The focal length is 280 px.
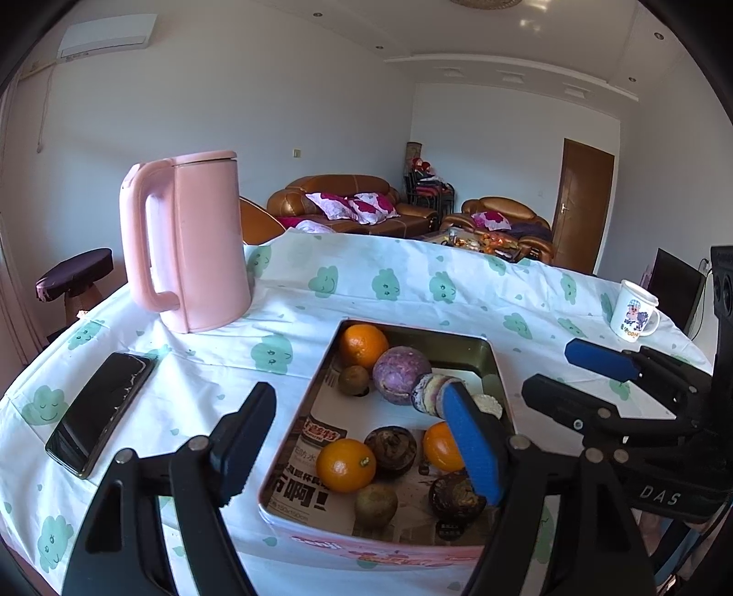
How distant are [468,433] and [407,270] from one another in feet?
1.252

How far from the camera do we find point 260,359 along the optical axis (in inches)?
10.56

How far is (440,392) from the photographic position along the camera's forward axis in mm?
182

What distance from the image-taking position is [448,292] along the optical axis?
0.430 meters

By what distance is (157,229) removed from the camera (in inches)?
9.55

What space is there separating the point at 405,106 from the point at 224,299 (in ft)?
15.951

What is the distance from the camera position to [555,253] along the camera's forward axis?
3.456 m

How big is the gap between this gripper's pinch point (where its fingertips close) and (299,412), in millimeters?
60

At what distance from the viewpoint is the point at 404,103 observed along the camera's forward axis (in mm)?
3625

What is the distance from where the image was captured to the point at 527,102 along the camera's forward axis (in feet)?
9.067

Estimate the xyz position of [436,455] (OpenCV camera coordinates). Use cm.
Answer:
(5.4, 9.7, 16.9)

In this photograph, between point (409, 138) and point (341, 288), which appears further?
point (409, 138)

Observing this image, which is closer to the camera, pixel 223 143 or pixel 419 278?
pixel 419 278

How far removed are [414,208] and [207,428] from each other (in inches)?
146.87

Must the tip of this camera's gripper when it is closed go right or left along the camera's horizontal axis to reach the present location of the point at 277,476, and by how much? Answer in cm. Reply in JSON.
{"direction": "left", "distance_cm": 4.8}

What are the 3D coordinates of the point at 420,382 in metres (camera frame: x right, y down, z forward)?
(0.046, 0.051, 0.202)

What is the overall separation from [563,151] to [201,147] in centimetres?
459.2

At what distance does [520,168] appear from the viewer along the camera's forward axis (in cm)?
331.1

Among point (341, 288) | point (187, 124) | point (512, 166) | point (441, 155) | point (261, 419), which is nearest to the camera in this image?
point (261, 419)

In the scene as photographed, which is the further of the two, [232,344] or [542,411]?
[232,344]

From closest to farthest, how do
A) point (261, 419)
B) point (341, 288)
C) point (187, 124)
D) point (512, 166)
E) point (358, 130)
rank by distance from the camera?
point (261, 419) → point (341, 288) → point (187, 124) → point (358, 130) → point (512, 166)

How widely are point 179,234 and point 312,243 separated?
0.227m

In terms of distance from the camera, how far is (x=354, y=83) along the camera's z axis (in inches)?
105.87

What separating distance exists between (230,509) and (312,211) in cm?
254.6

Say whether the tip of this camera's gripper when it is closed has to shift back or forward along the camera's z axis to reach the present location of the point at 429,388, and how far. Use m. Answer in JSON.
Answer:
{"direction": "forward", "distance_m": 0.061}

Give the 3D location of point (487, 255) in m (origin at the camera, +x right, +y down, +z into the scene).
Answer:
(0.234, -0.106, 0.464)

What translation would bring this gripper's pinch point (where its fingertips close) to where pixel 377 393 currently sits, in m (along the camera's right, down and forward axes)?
(0.017, 0.037, 0.114)
